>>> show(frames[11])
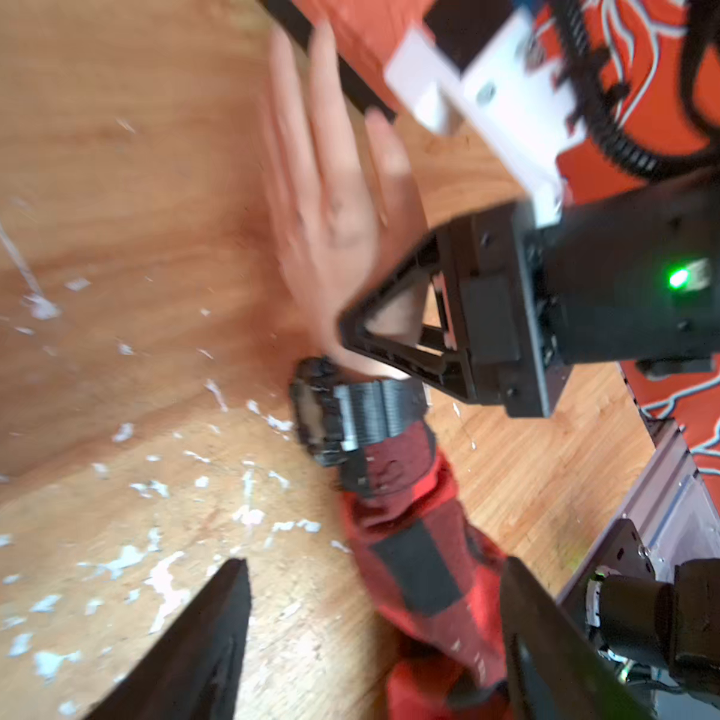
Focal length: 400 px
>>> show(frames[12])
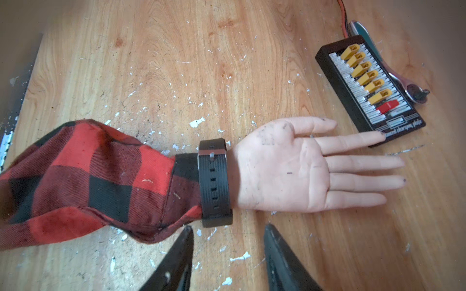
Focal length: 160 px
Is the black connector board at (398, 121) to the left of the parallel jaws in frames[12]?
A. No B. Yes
A.
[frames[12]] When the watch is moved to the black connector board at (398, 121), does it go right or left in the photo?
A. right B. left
A.
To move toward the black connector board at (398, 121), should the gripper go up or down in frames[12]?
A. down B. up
B.
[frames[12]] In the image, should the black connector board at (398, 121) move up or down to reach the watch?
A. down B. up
A.
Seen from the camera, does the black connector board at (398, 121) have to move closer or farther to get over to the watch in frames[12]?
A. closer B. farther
A.
